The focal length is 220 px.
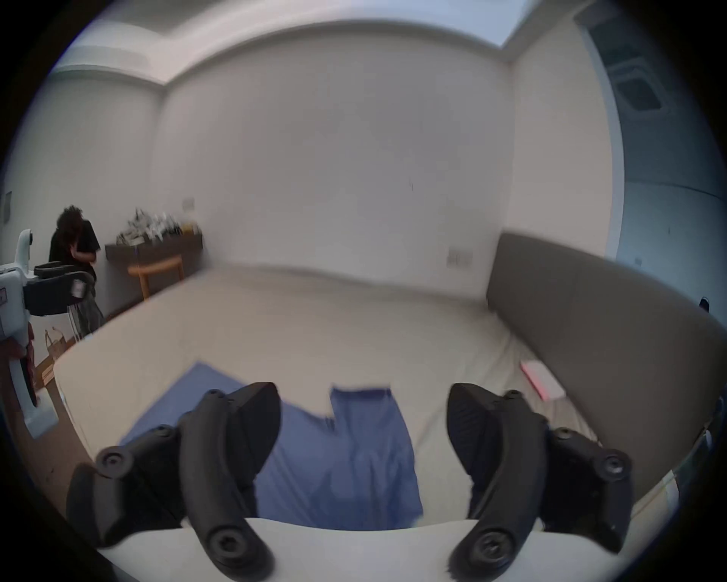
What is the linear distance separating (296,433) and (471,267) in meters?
1.38

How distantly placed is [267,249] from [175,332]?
3.072 ft

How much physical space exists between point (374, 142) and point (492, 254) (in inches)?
42.11

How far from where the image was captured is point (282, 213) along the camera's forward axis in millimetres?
1344

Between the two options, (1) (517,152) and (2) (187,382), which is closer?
(2) (187,382)

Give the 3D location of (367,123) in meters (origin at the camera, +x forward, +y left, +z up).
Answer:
(1.092, -0.026, 1.063)

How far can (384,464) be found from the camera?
366mm

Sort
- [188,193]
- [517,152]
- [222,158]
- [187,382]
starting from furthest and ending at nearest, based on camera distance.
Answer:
[188,193]
[222,158]
[517,152]
[187,382]

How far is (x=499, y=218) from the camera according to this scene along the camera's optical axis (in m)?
1.21

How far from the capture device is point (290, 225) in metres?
1.37

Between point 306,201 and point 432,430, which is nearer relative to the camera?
point 432,430

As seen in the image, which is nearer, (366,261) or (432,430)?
(432,430)

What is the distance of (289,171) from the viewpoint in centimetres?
124.0

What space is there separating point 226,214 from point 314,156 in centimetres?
81.0

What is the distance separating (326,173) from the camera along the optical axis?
4.045ft

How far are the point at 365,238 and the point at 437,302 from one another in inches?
23.92

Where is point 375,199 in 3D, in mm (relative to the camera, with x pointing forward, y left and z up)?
(1270, -71, 573)

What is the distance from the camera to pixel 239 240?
1438 mm

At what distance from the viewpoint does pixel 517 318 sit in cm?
94.6

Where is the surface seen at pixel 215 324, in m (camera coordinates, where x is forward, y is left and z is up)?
(0.750, 0.615, -0.138)

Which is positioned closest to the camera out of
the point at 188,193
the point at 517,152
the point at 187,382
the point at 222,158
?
the point at 187,382

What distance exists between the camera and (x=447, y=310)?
1173 millimetres

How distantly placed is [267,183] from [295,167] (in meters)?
0.23
